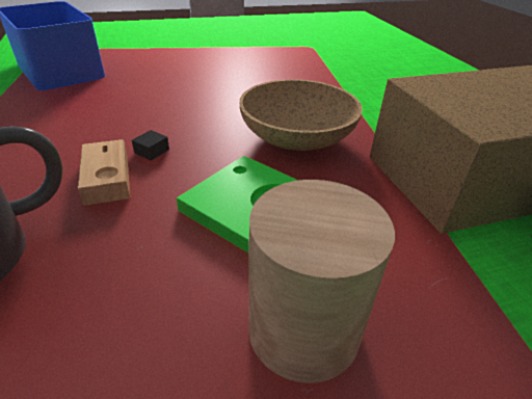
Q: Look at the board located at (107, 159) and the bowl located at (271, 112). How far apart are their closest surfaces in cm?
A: 10.3 cm
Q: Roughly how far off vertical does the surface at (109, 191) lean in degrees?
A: 0 degrees
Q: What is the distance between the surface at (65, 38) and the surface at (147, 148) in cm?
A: 20.5 cm
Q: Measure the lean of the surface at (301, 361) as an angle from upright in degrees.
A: 0 degrees
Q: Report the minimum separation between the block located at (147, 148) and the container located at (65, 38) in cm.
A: 17.6 cm
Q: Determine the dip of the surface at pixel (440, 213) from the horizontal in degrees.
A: 90 degrees
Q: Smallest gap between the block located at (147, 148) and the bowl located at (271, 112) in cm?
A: 6.8 cm
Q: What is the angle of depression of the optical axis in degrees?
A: 39 degrees
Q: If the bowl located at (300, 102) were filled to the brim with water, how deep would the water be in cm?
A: 3.3 cm
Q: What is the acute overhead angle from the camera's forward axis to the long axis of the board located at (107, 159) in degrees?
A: 19 degrees
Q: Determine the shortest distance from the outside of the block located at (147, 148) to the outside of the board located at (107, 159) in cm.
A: 0.6 cm
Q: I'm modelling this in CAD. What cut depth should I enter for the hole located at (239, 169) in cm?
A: 0.4 cm
